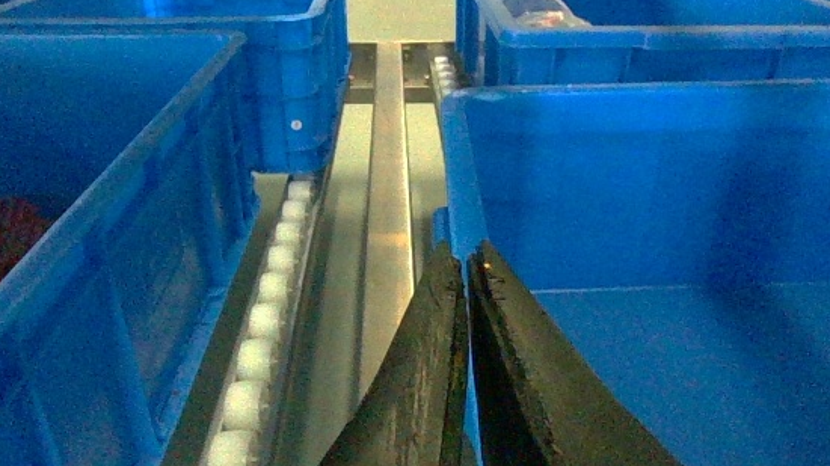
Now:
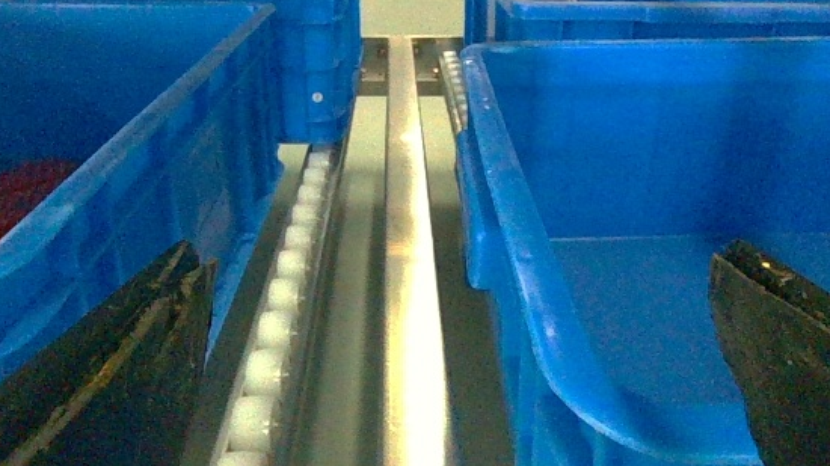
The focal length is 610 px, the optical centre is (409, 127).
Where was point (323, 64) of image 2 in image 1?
[302, 90]
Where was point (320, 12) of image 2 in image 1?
[297, 37]
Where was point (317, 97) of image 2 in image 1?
[296, 125]
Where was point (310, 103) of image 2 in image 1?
[288, 131]
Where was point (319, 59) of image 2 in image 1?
[297, 86]
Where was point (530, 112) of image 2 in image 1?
[518, 162]
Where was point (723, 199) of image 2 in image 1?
[726, 248]
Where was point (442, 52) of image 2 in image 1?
[434, 57]
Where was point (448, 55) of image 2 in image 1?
[440, 61]
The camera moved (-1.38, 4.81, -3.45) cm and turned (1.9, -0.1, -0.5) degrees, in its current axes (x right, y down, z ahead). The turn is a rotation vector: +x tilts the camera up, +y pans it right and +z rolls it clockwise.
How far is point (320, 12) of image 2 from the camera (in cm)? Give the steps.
Match in image 1: (297, 37)
Lens distortion: small
Corrected for the turn = (297, 37) rotated by (-1.9, 0.1, 0.5) degrees = (299, 57)
Disparity in y = 57 − 12 = 45 px
Pixels from centre = 57 − 127 = -70 px
Depth = (focal length × move down − pixels from centre × move ahead) ÷ disparity = (610 × 4.81 − (-70) × (-3.45)) ÷ 45 = (2934.1 − 241.5) ÷ 45 = 2692.6 ÷ 45 = 59.8 cm
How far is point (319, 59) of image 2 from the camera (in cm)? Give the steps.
Match in image 1: (297, 86)
Lens distortion: small
Corrected for the turn = (297, 86) rotated by (-1.9, 0.1, 0.5) degrees = (299, 105)
Disparity in y = 105 − 59 = 46 px
Pixels from centre = 105 − 127 = -22 px
Depth = (focal length × move down − pixels from centre × move ahead) ÷ disparity = (610 × 4.81 − (-22) × (-3.45)) ÷ 46 = (2934.1 − 75.9) ÷ 46 = 2858.2 ÷ 46 = 62.1 cm
